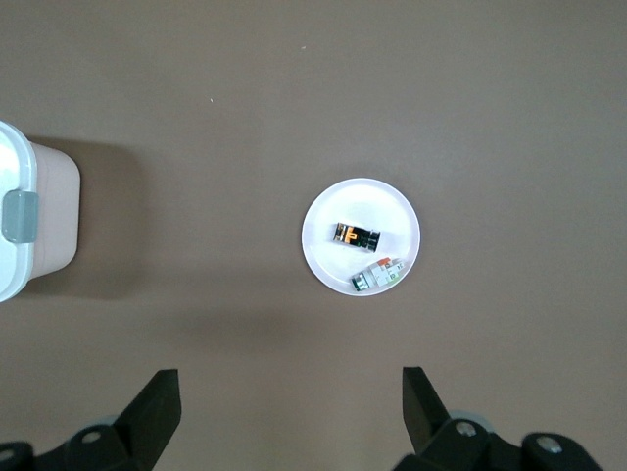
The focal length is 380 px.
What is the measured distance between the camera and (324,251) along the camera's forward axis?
2.001 feet

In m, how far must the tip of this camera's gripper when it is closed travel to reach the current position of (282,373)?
0.498

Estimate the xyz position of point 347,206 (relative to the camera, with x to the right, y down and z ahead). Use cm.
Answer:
(5.0, -4.8, 60.3)

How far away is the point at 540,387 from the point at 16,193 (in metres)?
0.813

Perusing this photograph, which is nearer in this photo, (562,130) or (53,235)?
(53,235)

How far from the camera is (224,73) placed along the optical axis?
1.967ft

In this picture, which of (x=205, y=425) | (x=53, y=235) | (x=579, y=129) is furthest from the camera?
(x=205, y=425)

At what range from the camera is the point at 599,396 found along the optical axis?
61.4 centimetres

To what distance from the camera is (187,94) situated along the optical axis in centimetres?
60.4

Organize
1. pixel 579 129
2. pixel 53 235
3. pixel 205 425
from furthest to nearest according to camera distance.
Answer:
pixel 205 425
pixel 579 129
pixel 53 235

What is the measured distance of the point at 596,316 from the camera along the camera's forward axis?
1.985 ft

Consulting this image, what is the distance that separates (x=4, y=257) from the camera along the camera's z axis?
476 millimetres

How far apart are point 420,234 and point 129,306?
49.5cm

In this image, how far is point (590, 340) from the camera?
608 millimetres

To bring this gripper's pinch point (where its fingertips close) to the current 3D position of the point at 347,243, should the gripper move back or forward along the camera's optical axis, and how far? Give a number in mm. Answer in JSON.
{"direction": "forward", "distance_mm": 413}

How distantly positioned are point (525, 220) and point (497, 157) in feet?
0.360

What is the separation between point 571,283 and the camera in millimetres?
603

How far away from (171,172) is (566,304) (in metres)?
0.673

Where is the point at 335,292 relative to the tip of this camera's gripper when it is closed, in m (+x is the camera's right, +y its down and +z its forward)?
(0.043, 0.031, 0.454)

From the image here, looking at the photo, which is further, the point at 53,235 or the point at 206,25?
the point at 206,25

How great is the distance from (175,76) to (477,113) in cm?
48.1

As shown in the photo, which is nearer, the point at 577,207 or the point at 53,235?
the point at 53,235

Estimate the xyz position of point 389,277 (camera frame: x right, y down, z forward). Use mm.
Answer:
(112, 61, 576)

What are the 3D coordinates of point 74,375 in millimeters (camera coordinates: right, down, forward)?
(-413, 237, 644)

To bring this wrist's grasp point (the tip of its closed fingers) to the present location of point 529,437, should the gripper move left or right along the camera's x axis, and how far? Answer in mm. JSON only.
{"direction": "right", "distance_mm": 68}

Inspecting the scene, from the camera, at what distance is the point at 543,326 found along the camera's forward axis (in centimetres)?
60.9

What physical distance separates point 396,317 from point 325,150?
0.958 ft
